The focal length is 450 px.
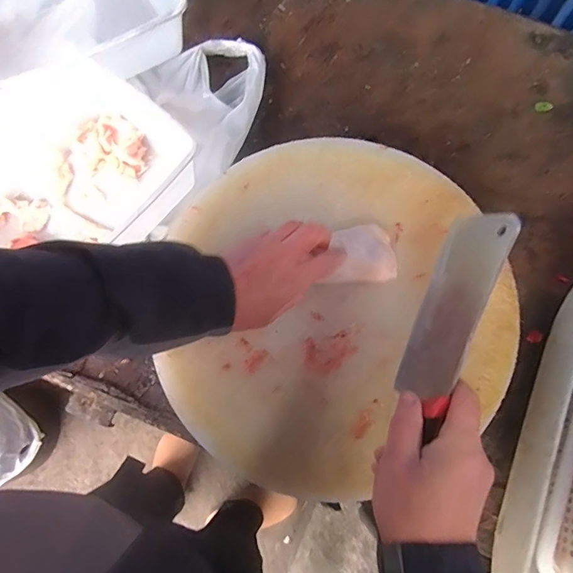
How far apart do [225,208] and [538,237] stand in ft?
1.492

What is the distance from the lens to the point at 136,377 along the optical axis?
59.4 cm

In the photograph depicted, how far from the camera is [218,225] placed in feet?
1.787

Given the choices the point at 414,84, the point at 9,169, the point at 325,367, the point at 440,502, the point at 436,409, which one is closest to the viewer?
the point at 440,502

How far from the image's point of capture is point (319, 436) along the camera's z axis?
0.485 meters

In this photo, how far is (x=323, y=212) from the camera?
0.556m

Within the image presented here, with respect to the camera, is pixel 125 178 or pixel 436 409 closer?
pixel 436 409

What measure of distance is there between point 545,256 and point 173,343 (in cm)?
54.1

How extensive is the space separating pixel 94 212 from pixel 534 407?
635 millimetres

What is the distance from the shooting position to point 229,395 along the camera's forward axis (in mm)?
492

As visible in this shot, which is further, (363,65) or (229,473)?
(229,473)

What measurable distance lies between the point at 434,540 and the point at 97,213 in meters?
0.585

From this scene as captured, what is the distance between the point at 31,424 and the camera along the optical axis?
114.4 centimetres

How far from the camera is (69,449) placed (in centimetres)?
135.5

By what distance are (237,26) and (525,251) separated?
589 millimetres

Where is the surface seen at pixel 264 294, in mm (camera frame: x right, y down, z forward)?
(-21, 8, 438)

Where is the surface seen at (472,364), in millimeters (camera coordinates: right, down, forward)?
(204, 86, 492)

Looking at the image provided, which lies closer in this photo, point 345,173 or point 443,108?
point 345,173

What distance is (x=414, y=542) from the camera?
0.298m

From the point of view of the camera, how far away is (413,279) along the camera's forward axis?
522 mm

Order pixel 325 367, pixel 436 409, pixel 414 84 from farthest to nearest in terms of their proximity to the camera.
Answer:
1. pixel 414 84
2. pixel 325 367
3. pixel 436 409

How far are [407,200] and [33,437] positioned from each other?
110.8 cm

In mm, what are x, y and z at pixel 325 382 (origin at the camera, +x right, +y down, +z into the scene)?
(43, 107, 501)
